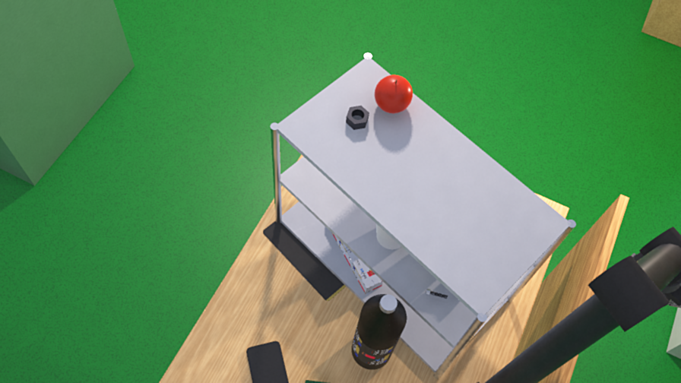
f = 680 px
**Question:** What distance separates the spot at column 290, row 212 from the camera?
A. 2.8 m
B. 1.6 m
**Answer:** B

**Question:** Which lies at a shorter distance from the camera: the spot at column 20, row 131 or the spot at column 520, row 153?
A. the spot at column 20, row 131
B. the spot at column 520, row 153
**Answer:** A

**Question:** Can you tell how far the nut seen at column 359, row 112 is from the camera?
A. 1.3 m
B. 2.1 m
**Answer:** A

**Question:** The spot at column 277, row 126 and the spot at column 349, row 253: how much farther off is the second one?
A. 0.3 m
B. 0.1 m
**Answer:** A

**Question:** Give the depth of the bottle seen at column 378, row 330 relative to the camera.
A. 1.3 m
B. 0.6 m
**Answer:** A

**Question:** What's the distance to the spot at column 75, row 215 from the camera position?
A. 0.9 m
B. 1.5 m
C. 4.1 m
D. 2.5 m
**Answer:** D

